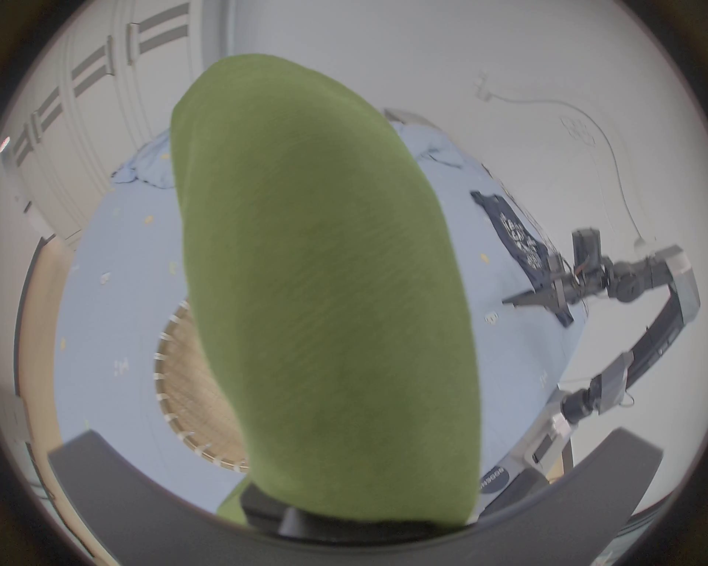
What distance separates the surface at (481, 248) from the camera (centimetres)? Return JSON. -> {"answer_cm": 53}
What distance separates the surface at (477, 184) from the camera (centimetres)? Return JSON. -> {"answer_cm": 79}
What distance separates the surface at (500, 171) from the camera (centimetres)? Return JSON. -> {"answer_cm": 89}
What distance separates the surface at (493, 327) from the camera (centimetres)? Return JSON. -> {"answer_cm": 40}
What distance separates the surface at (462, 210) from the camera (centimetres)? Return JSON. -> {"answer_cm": 61}
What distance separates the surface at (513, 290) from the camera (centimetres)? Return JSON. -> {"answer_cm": 48}
